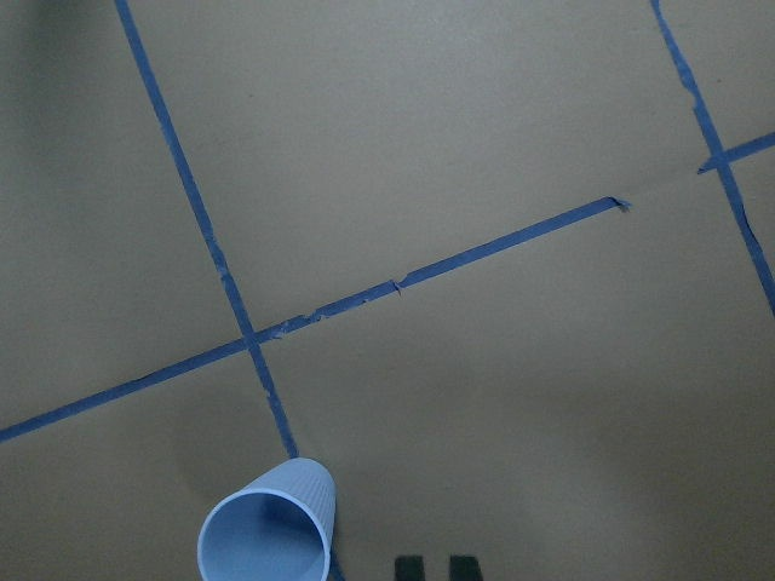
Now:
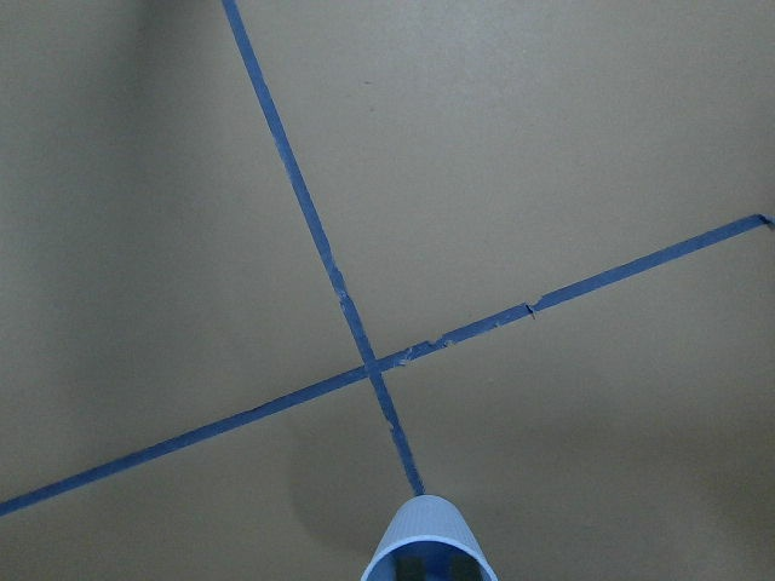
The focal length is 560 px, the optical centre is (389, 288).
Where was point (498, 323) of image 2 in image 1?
[368, 299]
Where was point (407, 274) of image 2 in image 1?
[284, 252]
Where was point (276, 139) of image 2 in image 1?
[161, 123]
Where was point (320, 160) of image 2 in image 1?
[203, 143]
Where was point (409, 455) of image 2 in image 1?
[285, 422]
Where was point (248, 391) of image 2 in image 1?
[135, 362]
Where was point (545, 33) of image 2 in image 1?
[415, 23]
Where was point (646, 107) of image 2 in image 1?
[507, 95]
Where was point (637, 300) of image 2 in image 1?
[496, 278]
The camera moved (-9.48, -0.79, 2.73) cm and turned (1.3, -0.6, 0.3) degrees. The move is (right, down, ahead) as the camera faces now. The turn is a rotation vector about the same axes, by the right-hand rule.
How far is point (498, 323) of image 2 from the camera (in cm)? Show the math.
In image 1: (368, 299)
Lens distortion: small
Without the rotation = (368, 299) rotated by (-1.3, 0.6, -0.3) degrees = (374, 312)
Parallax in x = 374 - 498 = -124 px
Pixels from centre = 374 - 389 = -15 px
Depth = (focal length × move right - pixels from centre × move ahead) / parallax = (560 × (-9.48) - (-15) × 2.73) / (-124) = (-5308.8 - (-40.95)) / (-124) = -5267.85 / (-124) = 42.5 cm
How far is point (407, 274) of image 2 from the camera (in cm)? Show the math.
In image 1: (284, 252)
Lens distortion: small
Without the rotation = (284, 252) rotated by (-1.3, 0.6, -0.3) degrees = (290, 265)
Parallax in x = 290 - 407 = -117 px
Pixels from centre = 290 - 389 = -99 px
Depth = (focal length × move right - pixels from centre × move ahead) / parallax = (560 × (-9.48) - (-99) × 2.73) / (-117) = (-5308.8 - (-270.27)) / (-117) = -5038.53 / (-117) = 43.1 cm
